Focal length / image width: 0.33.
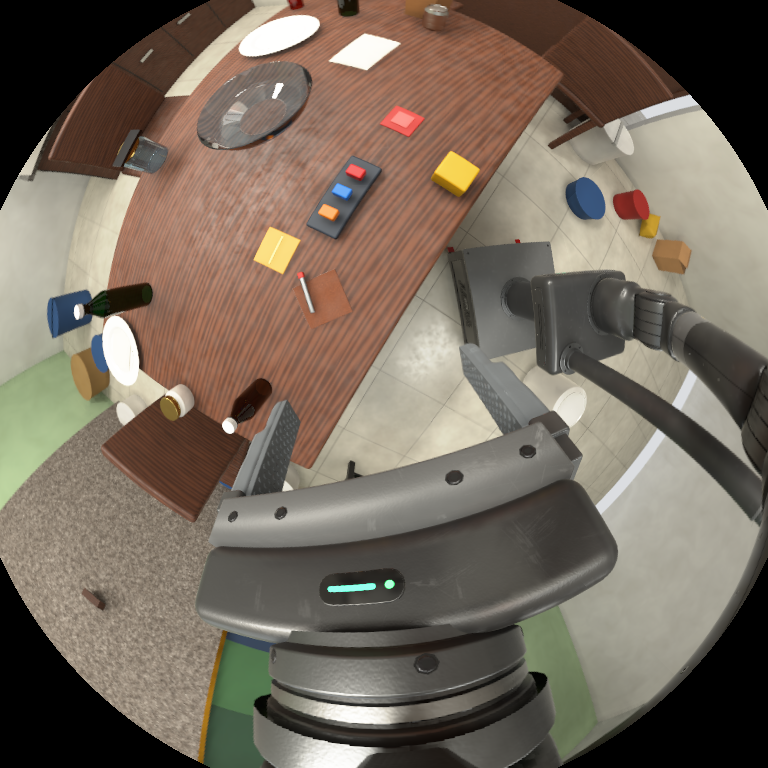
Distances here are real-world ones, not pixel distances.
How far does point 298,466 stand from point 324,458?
0.729 feet

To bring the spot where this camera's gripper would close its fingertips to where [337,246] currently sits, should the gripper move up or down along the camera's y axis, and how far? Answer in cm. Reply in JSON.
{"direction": "up", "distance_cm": 30.8}

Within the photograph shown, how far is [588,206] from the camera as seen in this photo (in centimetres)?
89.7

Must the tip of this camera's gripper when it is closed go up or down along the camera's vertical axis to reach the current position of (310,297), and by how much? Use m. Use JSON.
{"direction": "up", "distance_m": 0.197}

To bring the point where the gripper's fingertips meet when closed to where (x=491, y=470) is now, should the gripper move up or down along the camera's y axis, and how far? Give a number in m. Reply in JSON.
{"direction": "down", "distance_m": 0.020}

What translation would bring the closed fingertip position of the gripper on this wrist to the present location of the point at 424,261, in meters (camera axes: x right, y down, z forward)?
(0.097, -0.278, 0.368)

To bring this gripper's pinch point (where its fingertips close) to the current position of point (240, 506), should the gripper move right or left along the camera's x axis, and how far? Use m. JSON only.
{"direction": "left", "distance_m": 0.042}

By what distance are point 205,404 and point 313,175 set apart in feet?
2.303

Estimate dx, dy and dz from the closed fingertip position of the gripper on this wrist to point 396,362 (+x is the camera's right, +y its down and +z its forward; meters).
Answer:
(0.075, -0.120, 1.243)

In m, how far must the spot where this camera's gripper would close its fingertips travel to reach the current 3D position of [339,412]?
0.533

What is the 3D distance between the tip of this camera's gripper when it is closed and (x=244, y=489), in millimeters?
94

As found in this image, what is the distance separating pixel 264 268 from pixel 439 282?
950 millimetres

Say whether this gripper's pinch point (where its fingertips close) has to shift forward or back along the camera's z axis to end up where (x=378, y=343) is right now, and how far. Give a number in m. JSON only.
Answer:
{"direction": "forward", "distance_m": 0.443}

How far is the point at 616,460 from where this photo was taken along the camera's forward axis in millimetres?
1909

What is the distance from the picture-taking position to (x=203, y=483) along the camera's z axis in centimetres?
65.5

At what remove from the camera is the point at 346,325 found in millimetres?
577

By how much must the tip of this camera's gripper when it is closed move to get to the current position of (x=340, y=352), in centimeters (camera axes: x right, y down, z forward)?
(-9.9, -7.8, 44.9)

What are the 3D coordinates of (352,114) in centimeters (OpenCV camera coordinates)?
(-7.5, -64.5, 35.7)

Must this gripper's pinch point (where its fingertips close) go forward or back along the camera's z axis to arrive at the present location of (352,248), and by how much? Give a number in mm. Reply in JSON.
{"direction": "forward", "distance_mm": 352}

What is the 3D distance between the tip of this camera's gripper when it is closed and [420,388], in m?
1.329
